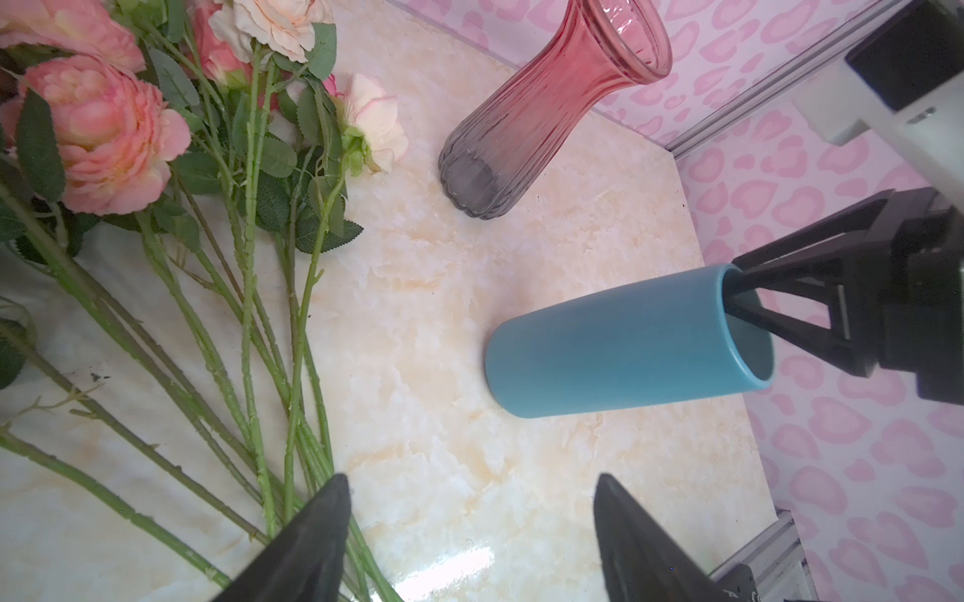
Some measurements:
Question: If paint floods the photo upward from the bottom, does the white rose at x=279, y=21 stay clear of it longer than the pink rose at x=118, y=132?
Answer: Yes

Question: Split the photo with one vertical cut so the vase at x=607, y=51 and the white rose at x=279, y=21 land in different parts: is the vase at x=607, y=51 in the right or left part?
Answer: Right

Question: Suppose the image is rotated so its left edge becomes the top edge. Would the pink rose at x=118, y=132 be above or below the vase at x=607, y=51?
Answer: Above

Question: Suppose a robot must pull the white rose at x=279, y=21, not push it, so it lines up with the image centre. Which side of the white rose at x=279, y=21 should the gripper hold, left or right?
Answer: Right

